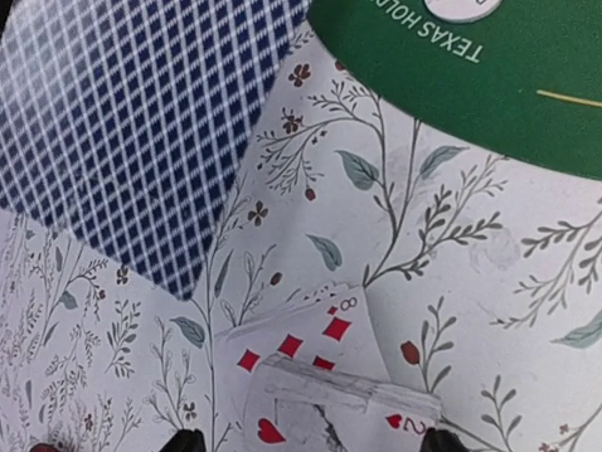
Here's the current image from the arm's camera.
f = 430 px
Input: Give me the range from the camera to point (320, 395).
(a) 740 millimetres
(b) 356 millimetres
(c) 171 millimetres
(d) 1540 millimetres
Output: c
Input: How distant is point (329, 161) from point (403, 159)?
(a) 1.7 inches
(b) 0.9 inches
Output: a
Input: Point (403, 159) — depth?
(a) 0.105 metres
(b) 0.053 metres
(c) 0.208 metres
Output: c
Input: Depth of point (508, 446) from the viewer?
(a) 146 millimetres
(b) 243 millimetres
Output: a
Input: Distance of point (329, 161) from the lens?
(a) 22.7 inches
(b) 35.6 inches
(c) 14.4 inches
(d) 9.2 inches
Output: d
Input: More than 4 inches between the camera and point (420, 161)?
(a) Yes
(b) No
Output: a
